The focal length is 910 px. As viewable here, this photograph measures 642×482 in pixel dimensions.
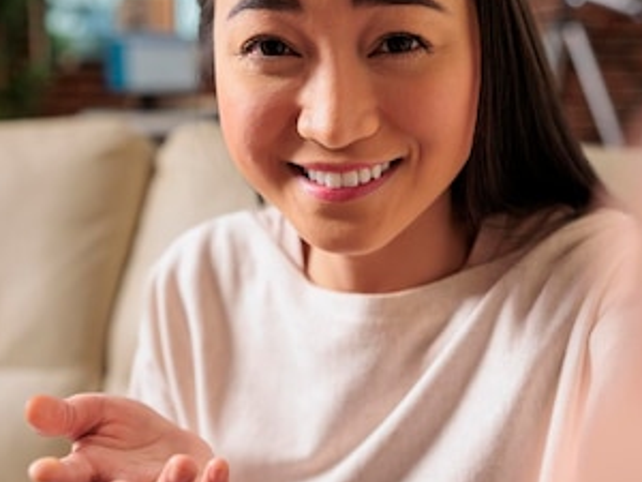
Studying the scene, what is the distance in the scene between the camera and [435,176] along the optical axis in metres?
0.67

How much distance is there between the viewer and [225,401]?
84 centimetres

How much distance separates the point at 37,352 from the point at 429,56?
2.97 feet

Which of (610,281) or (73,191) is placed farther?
(73,191)

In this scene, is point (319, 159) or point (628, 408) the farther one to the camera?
point (319, 159)

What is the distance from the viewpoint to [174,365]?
0.87 metres

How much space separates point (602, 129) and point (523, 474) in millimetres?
3959

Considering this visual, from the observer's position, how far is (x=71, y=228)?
53.4 inches

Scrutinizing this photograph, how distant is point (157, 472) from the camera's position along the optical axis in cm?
66

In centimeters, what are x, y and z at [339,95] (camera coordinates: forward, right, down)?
(61, 1, -10)

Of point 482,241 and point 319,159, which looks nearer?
point 319,159

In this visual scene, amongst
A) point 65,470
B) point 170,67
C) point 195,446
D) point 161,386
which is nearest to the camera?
point 65,470

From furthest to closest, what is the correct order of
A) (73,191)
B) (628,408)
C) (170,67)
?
(170,67)
(73,191)
(628,408)

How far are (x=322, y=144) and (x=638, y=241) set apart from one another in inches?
8.8

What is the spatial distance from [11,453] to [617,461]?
3.56 feet

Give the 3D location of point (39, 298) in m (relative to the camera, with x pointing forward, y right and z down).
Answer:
(1.34, -0.41, 0.08)

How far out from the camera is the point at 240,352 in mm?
844

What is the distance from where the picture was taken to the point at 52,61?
5418mm

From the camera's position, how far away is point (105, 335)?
1.37 m

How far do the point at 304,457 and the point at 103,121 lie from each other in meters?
0.86

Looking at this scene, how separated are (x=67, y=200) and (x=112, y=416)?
752 mm

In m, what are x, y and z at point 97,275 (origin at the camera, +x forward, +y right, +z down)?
(1.36, -0.33, 0.05)

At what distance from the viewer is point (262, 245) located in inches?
34.1
